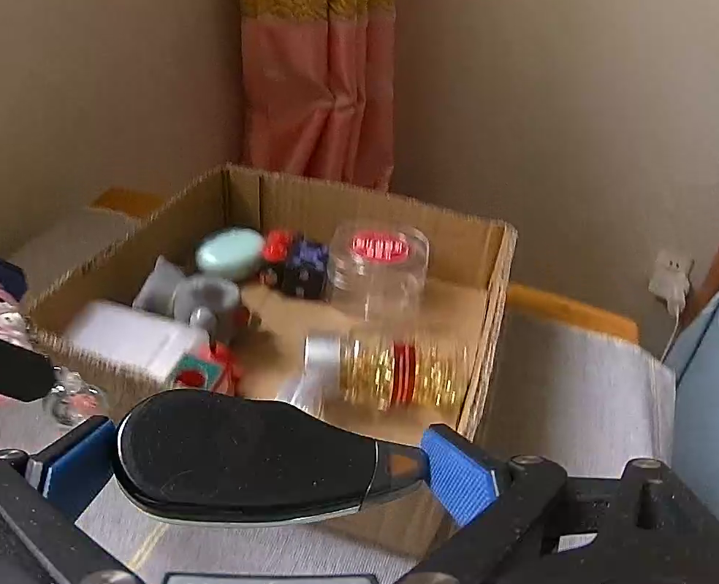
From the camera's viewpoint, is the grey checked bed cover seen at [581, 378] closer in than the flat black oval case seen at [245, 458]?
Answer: No.
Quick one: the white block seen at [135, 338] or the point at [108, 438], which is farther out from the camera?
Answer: white block seen at [135, 338]
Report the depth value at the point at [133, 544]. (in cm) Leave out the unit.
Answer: 24.8
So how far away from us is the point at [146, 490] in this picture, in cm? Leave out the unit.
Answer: 11.0
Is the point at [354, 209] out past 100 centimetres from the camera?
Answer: No.
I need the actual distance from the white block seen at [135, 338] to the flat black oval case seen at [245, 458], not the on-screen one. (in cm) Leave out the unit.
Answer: 20.1
